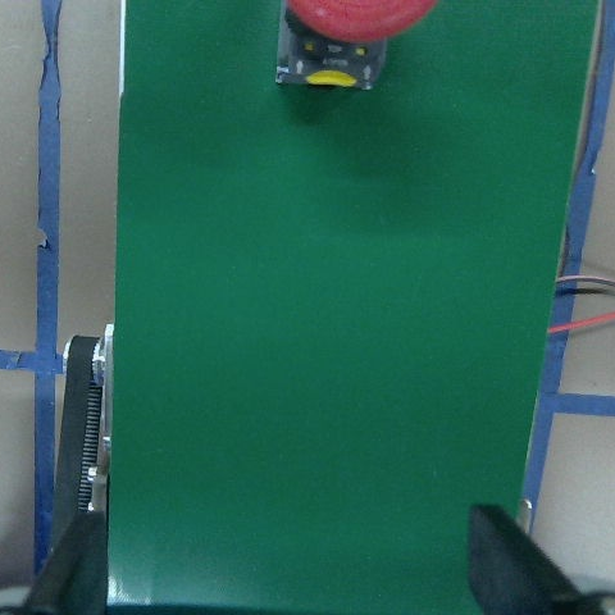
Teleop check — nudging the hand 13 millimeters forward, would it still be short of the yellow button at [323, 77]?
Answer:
yes
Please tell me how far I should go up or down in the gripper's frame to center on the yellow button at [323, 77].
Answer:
The gripper should go 124 millimeters up.
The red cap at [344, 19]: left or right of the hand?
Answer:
Right, that's it.
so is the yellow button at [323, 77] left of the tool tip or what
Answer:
no
